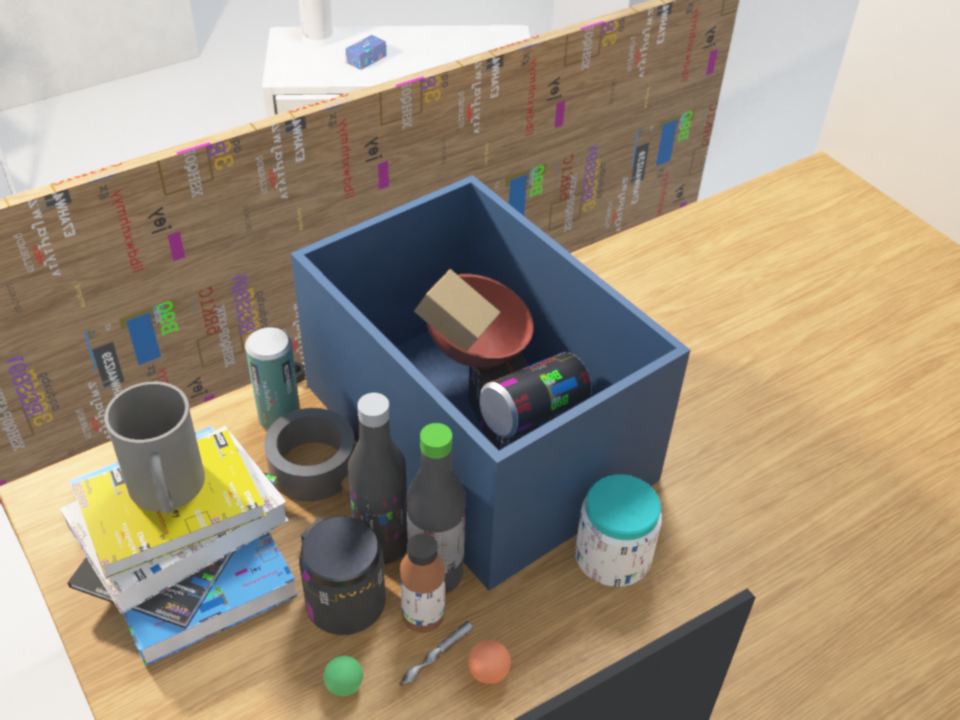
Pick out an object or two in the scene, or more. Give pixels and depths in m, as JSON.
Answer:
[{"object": "bottle", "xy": [422, 585], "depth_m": 1.085}, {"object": "book", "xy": [184, 526], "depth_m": 1.118}]

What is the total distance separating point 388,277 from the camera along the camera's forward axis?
1.35 m

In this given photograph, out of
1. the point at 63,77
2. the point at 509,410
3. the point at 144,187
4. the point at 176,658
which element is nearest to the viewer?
the point at 176,658

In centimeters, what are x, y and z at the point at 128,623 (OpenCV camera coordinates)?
(-35.9, 26.9, 111.3)

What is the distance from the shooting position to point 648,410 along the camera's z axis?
3.836 feet

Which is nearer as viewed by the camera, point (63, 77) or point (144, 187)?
point (144, 187)

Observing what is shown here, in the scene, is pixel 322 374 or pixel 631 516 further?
pixel 322 374

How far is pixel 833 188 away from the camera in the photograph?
172.9cm

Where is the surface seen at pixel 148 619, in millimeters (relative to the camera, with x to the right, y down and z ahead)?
(-340, 266, 1116)

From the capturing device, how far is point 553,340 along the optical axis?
4.412 feet

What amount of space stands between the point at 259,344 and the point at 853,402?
2.471 feet

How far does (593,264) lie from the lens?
1.58 m

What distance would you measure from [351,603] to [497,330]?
0.41 meters

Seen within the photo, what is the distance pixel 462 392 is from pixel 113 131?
2121 millimetres

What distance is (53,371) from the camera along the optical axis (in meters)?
1.54

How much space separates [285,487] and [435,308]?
0.27 m

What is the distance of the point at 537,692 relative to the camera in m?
1.10

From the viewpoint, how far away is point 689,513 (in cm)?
126.9
